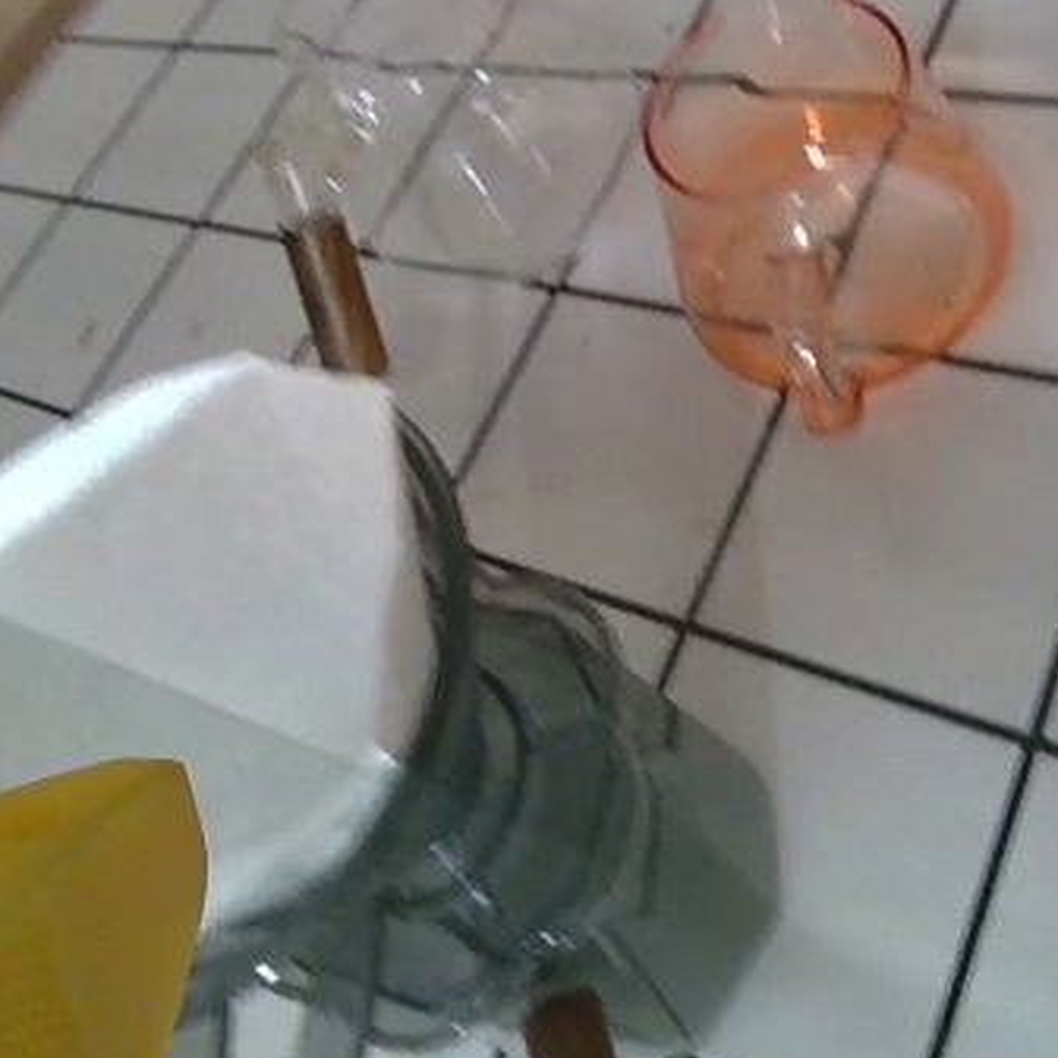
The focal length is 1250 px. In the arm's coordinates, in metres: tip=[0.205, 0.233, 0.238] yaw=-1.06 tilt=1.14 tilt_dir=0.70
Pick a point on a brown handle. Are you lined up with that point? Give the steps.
Brown handle: pixel (568, 1037)
Where the gripper would land if lowered vertically: below the image
Error right in the image: about -0.081 m
Error up in the image: about 0.010 m
Image right, in the arm's axes = (cos(yaw), sin(yaw)) = (cos(-1.06), sin(-1.06)) = (0.489, -0.872)
Image up, in the arm's axes = (-sin(yaw), cos(yaw)) = (0.872, 0.489)
Move = error right * image right + error up * image up = -0.081 * (0.489, -0.872) + 0.010 * (0.872, 0.489) = (-0.031, 0.076) m
New position = tip + move = (0.205, 0.233) + (-0.031, 0.076) = (0.174, 0.309) m
Distance to move = sqrt((-0.031)^2 + 0.076^2) = 0.082 m
Lined up (within 0.02 m)? 0.082 >= 0.02, so no
